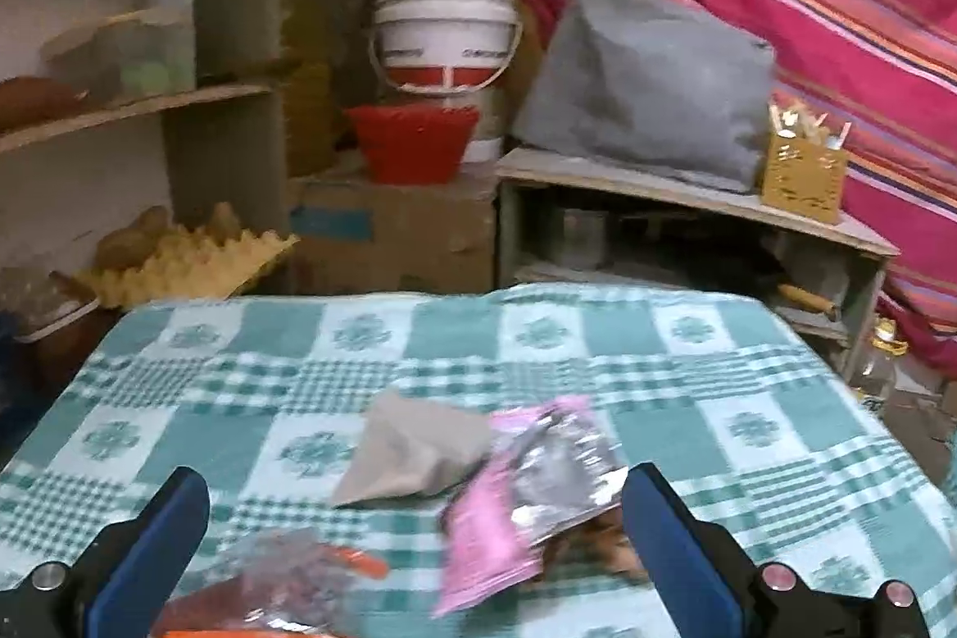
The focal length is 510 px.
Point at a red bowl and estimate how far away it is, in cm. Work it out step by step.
Location: (410, 143)
Endpoints: (360, 146), (468, 142)
Apparent size = sqrt((468 - 360)**2 + (146 - 142)**2) = 108 px
Actual size ~ 18.3 cm
Distance from the camera = focal length * actual size / apparent size = 510 * 18.3 / 108 = 86.4 cm
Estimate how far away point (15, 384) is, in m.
0.40
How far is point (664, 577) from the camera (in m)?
0.08
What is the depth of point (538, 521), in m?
0.18
